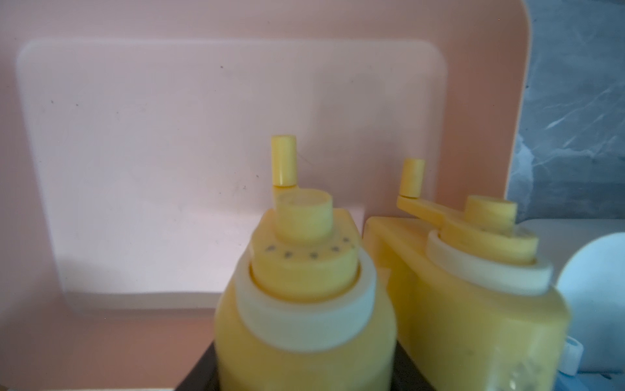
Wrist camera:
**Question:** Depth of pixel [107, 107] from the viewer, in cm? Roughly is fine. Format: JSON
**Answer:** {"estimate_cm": 13}

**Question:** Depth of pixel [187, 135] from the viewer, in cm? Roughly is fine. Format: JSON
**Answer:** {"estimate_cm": 13}

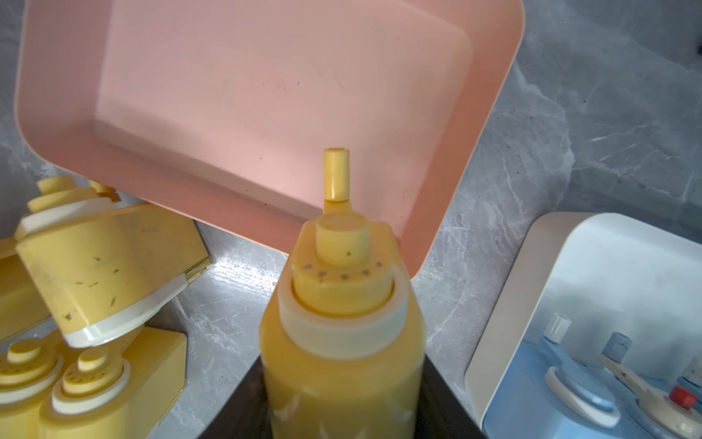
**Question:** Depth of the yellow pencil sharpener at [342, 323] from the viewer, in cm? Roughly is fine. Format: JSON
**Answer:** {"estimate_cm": 5}

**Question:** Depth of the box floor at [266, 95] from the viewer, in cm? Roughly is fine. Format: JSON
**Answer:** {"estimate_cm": 18}

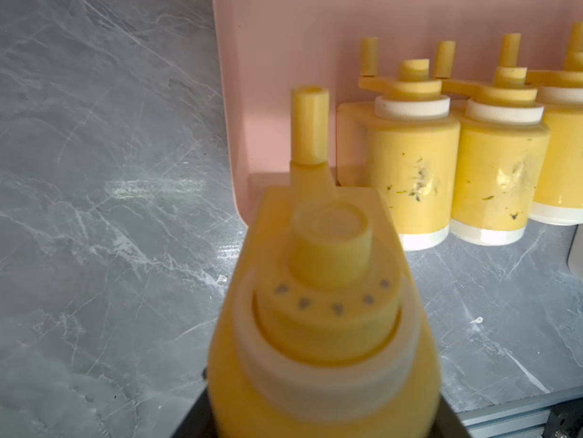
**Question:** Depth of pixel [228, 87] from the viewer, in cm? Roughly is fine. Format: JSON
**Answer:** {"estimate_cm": 18}

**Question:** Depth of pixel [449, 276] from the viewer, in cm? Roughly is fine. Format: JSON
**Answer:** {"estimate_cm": 28}

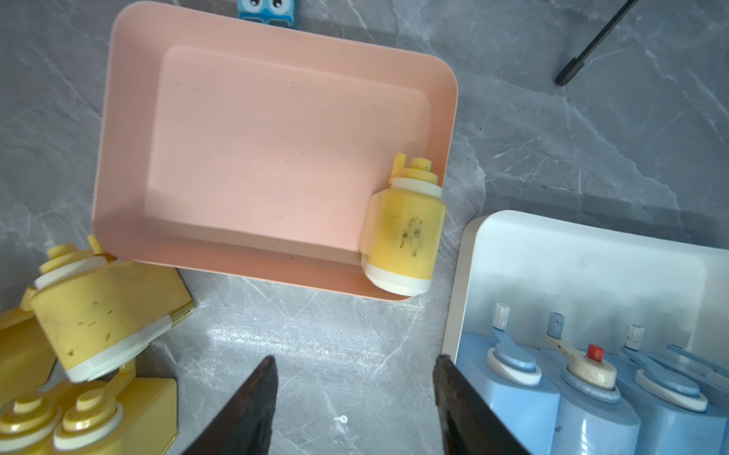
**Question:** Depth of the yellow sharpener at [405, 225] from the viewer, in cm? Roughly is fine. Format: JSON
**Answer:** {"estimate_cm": 17}

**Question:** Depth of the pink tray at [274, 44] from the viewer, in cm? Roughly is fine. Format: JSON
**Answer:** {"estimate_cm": 21}

